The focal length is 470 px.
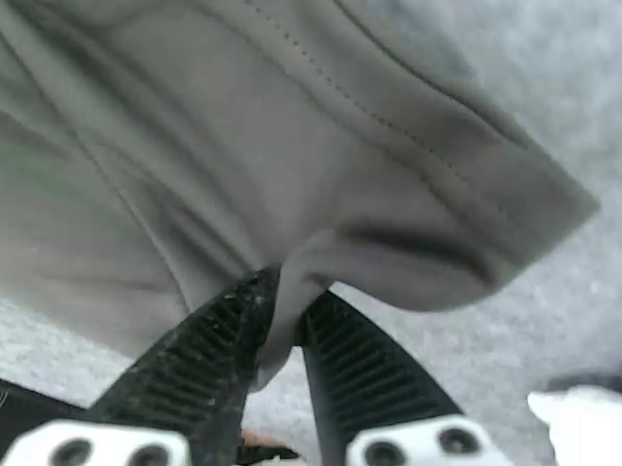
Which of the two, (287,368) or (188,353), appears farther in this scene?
(287,368)

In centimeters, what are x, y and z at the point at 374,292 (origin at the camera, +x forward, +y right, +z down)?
(14.3, 1.9, 1.8)

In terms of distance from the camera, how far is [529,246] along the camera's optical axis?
12.6cm

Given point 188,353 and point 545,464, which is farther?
point 545,464

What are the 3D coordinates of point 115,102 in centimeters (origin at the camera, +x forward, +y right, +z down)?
(11.1, -4.6, -3.1)

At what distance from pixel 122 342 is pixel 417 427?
0.466 ft

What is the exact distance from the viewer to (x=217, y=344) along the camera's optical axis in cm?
10.1

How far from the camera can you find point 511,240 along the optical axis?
0.125 meters

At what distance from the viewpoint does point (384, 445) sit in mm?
77

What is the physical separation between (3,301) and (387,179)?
15.9 cm

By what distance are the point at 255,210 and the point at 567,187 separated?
78mm

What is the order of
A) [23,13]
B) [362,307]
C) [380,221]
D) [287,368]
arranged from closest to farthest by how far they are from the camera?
[23,13] < [380,221] < [362,307] < [287,368]

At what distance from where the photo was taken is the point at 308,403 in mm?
221

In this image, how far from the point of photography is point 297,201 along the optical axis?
4.99 inches

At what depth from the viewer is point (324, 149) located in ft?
0.376

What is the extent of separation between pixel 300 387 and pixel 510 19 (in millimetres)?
167

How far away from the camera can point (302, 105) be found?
108mm

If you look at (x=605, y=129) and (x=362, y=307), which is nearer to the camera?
(x=605, y=129)

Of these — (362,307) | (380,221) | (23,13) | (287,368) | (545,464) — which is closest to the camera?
(23,13)

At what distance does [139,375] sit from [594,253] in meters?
0.120

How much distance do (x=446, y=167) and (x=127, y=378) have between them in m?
0.083

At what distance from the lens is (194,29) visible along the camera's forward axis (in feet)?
0.320

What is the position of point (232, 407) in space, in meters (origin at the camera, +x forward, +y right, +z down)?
(0.097, -0.016, 0.035)
